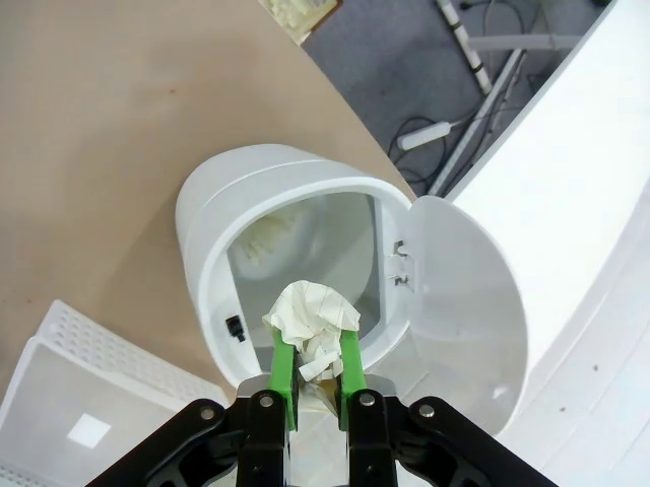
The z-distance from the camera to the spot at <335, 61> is 116.3cm.
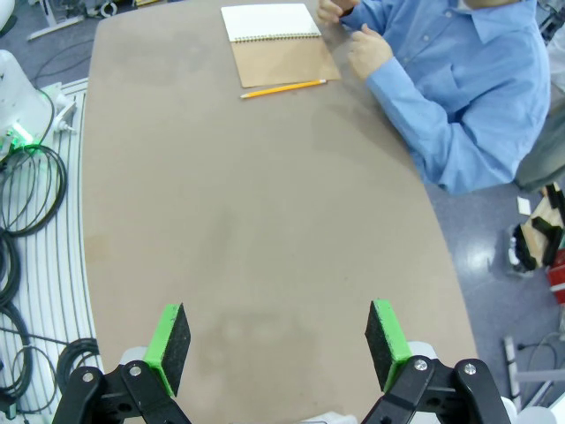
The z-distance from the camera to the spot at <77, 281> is 53.8cm.
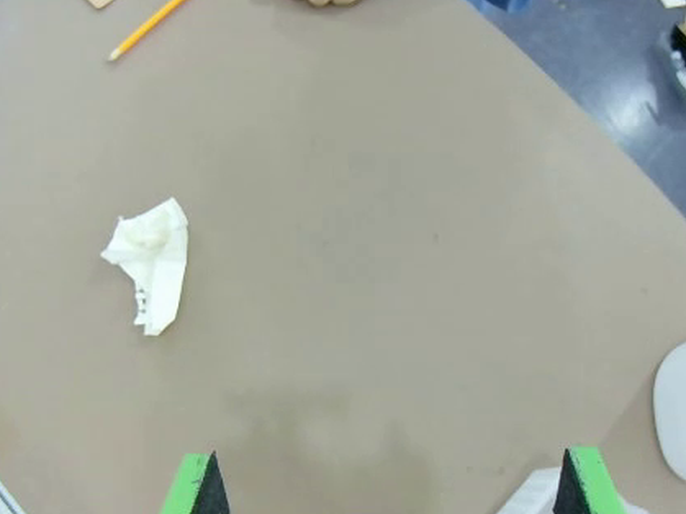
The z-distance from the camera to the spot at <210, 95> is 49.2cm.
